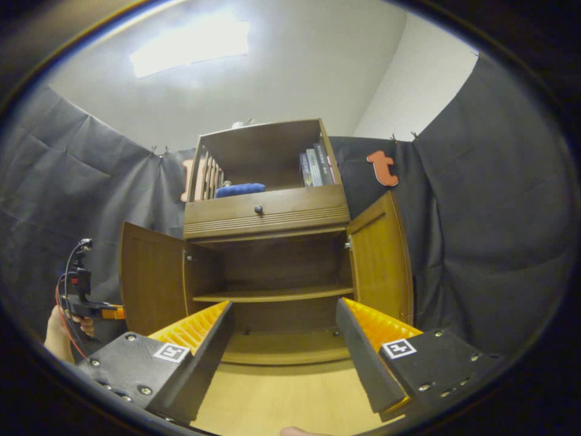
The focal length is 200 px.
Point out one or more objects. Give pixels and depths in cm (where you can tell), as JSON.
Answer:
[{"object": "pale wooden table", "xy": [282, 399]}, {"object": "drawer", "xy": [264, 212], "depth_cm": 61.3}, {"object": "blue cloth", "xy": [239, 190], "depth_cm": 66.7}]

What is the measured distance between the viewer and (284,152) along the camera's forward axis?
3.317 ft

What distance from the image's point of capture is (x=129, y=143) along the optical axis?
79.0cm

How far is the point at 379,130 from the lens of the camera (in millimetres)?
1880

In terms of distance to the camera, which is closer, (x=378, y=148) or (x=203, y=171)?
(x=203, y=171)

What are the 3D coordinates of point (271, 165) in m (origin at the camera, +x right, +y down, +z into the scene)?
(-0.111, -0.352, 1.105)

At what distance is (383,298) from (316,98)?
8.481 ft

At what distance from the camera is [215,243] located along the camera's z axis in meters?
0.61

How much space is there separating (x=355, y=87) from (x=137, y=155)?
249.3cm

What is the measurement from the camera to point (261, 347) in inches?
23.49

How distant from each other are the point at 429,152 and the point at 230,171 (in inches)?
53.80

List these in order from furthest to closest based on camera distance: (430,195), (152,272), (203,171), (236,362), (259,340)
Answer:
(430,195) → (203,171) → (259,340) → (236,362) → (152,272)

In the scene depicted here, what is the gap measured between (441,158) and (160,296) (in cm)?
159.2

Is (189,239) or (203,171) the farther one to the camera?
(203,171)

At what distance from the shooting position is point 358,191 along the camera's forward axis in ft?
3.51

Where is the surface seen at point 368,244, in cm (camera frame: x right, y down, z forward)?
(19.5, 7.5, 45.3)

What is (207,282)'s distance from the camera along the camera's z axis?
68.5cm

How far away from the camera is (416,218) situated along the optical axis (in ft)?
3.21
